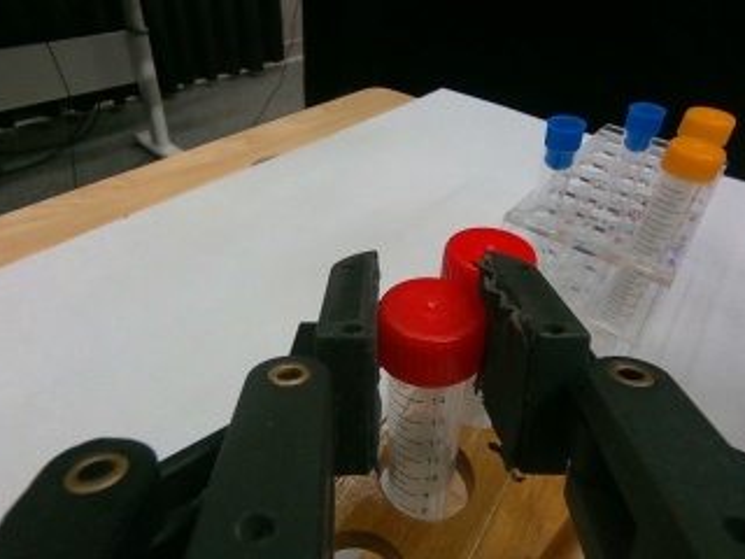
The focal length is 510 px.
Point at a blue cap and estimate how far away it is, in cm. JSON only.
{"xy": [564, 126], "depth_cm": 21.9}
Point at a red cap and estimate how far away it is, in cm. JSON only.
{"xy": [431, 317], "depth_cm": 8.3}
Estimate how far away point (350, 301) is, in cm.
8.3
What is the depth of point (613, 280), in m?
0.238
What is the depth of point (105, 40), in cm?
148.4
